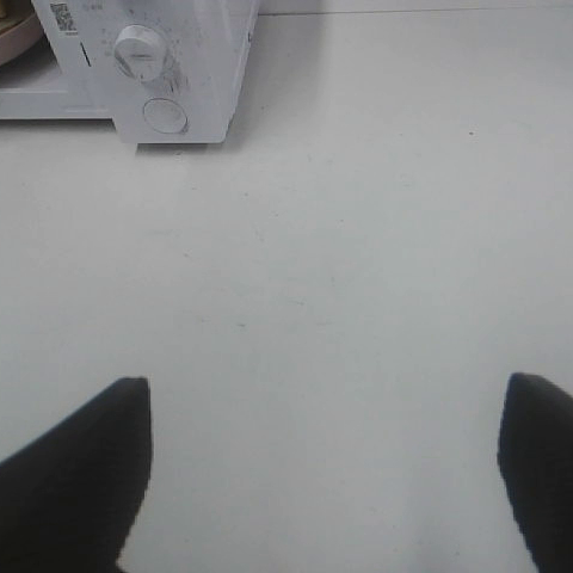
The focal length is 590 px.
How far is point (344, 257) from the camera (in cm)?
45.5
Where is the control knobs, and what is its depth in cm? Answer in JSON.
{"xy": [139, 50], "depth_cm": 43.8}
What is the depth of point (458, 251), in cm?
45.4
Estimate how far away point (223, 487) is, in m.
0.35
